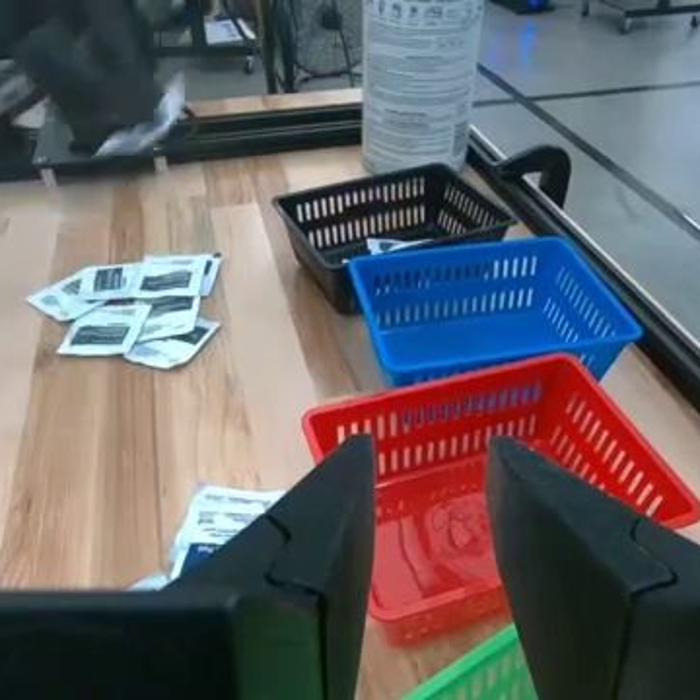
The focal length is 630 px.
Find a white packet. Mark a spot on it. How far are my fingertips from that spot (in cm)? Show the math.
Where the fingertips would meet: pixel (433, 457), depth ≈ 10.9 cm
White packet: pixel (105, 331), depth ≈ 43.8 cm
Forward = object depth - fingertip depth = 43.8 - 10.9 = 32.9 cm
Right of the fingertips ≈ -19.6 cm
Down from the fingertips ≈ -3.1 cm
Total distance = √(forward² + right² + down²) = √(32.9² + (-19.6)² + (-3.1)²) = 38.4 cm
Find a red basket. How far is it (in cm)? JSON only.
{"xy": [537, 401], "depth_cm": 34.9}
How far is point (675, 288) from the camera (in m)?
1.901
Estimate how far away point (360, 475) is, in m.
0.088
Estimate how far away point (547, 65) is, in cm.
348.5
